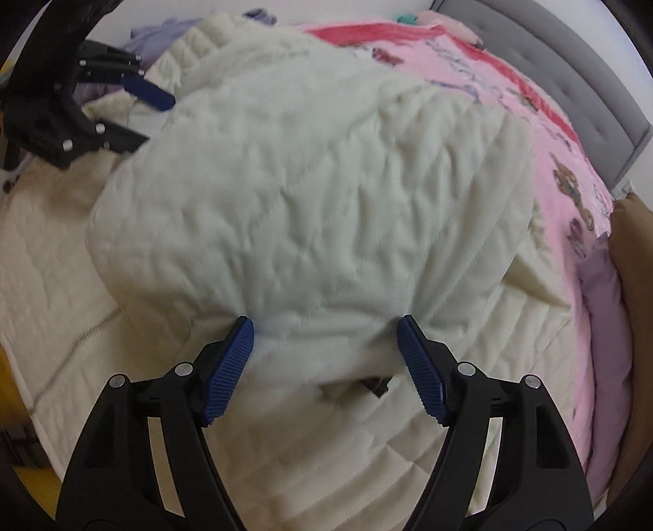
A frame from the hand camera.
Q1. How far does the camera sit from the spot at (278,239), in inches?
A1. 4.1 inches from the camera.

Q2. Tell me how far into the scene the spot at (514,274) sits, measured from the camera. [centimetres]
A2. About 14.6 centimetres.

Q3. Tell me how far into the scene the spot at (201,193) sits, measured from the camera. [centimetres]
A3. Close to 10.0 centimetres.

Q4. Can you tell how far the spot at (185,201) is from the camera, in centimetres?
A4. That's 9.8 centimetres.

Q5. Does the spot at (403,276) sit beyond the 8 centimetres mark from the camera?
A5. Yes.

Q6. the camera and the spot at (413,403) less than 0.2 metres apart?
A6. Yes.

